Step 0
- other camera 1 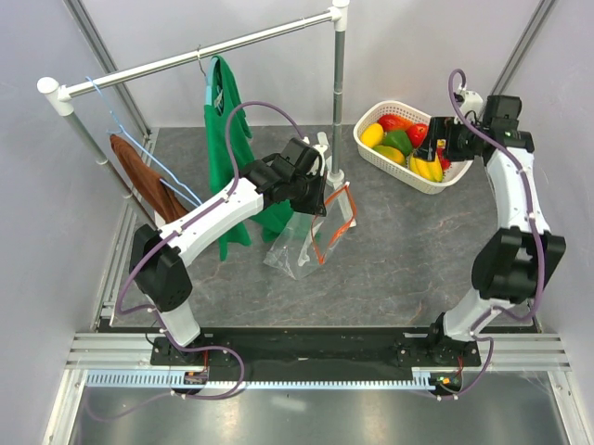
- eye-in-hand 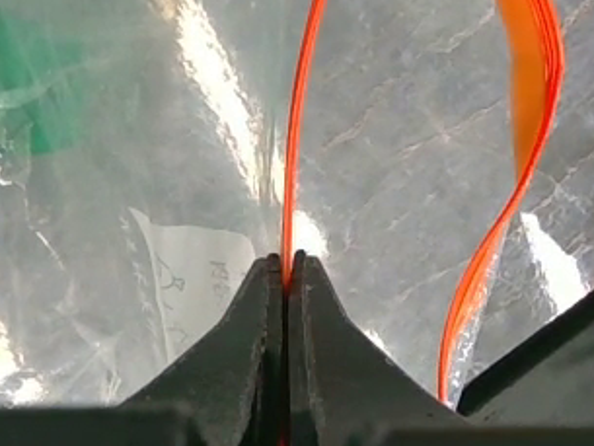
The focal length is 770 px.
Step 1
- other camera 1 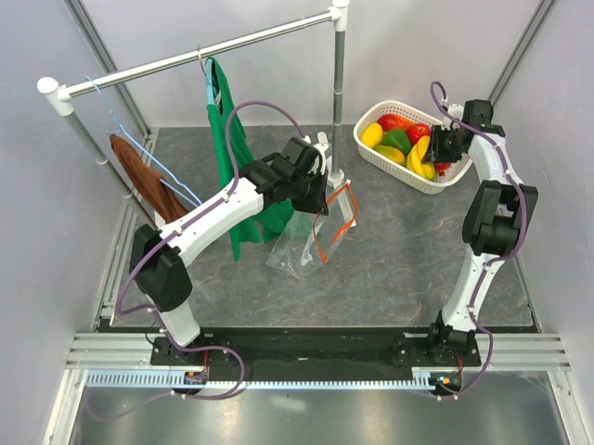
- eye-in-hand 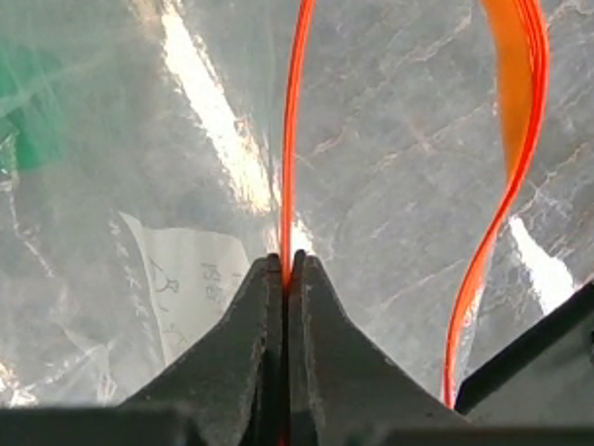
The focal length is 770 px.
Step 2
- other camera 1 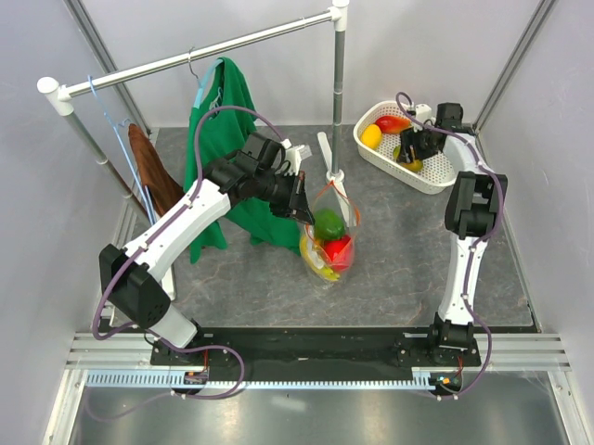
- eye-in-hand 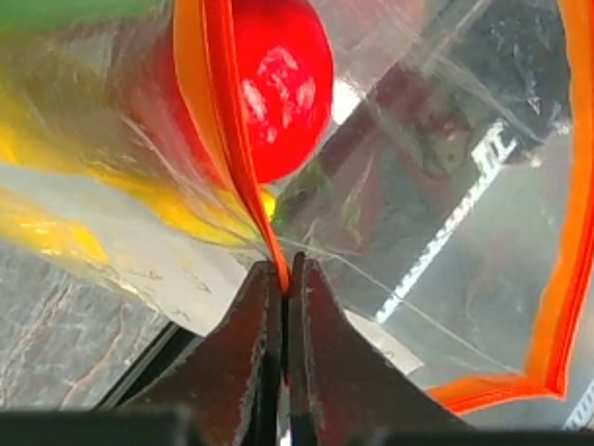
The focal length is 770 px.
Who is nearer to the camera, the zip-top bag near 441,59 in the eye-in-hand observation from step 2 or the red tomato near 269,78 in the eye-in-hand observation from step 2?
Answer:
red tomato
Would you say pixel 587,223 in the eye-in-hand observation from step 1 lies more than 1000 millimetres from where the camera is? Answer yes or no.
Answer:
No
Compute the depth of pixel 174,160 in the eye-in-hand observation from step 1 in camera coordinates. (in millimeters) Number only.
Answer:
321
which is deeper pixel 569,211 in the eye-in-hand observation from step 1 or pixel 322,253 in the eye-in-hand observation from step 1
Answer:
pixel 569,211 in the eye-in-hand observation from step 1
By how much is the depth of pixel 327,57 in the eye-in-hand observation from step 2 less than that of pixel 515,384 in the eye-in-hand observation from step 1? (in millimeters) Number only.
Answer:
175
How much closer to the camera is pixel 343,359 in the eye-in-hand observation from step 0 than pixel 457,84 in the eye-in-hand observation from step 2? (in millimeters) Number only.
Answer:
423
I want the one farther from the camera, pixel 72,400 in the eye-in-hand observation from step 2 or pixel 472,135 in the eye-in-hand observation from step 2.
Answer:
pixel 472,135 in the eye-in-hand observation from step 2
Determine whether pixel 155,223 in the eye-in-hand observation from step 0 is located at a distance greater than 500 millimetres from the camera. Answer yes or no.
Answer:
No
